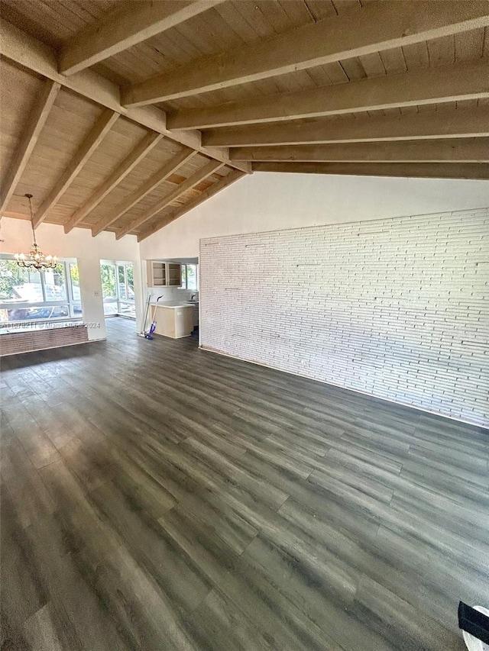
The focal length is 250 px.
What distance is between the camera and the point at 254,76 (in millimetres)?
1943

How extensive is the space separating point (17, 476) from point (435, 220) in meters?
5.29

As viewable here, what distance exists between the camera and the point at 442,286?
129 inches

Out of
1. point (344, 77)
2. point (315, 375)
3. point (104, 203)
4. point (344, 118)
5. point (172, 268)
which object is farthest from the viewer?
point (172, 268)

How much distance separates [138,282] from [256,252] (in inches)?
174

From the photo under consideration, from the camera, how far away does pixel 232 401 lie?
3719 millimetres

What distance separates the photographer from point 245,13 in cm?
169

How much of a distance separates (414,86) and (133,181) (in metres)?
4.44

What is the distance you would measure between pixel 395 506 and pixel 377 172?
396cm

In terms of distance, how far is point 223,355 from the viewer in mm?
5859

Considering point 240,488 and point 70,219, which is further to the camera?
point 70,219

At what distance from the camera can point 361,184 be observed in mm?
3717

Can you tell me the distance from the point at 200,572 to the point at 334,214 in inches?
175

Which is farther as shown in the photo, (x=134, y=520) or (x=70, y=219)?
(x=70, y=219)

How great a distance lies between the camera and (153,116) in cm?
305

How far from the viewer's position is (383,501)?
6.90 feet

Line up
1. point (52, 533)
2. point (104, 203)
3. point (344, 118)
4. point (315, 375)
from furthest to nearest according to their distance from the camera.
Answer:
point (104, 203), point (315, 375), point (344, 118), point (52, 533)

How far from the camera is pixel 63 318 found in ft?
27.1

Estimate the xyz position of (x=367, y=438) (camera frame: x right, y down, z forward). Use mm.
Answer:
(1425, 1306, 2938)

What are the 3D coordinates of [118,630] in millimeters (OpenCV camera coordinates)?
(-639, 1544, 1285)

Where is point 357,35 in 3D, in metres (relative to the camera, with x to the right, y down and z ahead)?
(0.69, -1.77, 1.55)

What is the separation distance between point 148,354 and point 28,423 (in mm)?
2828
